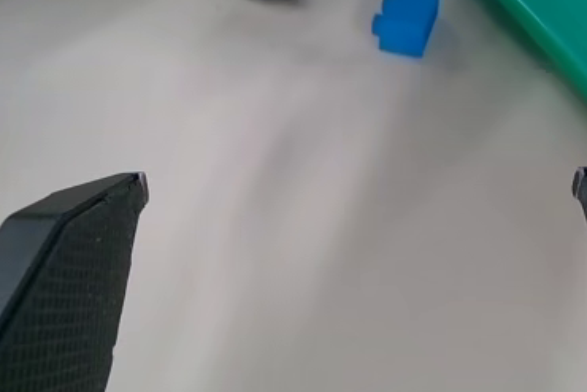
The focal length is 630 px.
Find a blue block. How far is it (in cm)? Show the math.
Pixel: (403, 26)
Edges: (381, 13), (434, 23)
Size in pixels = sqrt((434 - 381)^2 + (23 - 13)^2) = 54 px
Actual size ≈ 2.2 cm
Distance from the camera = focal length * actual size / size in pixels = 630 * 2.2 / 54 = 25.7 cm
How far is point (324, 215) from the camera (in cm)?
21.7
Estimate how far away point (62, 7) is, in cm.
29.8
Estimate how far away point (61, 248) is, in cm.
6.9
